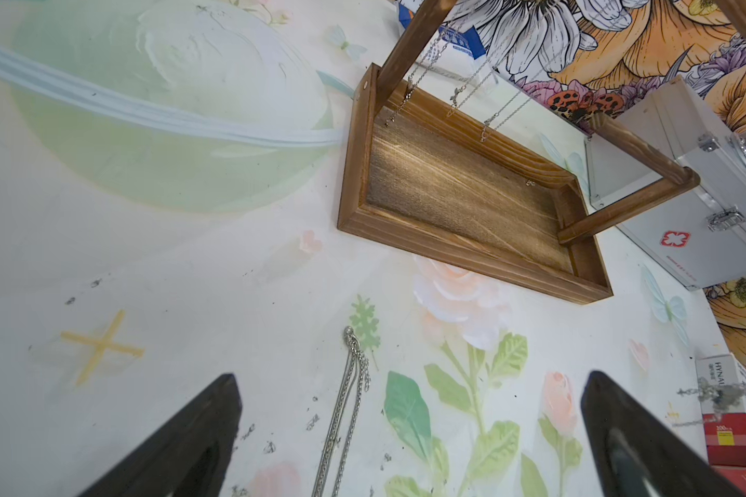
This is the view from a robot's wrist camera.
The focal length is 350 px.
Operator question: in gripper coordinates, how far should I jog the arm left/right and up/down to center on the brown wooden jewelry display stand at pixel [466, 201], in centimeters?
right: 5, down: 8

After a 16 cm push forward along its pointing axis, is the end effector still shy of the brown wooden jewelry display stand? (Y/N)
Y

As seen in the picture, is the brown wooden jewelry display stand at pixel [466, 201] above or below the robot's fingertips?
above

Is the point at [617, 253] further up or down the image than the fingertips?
up

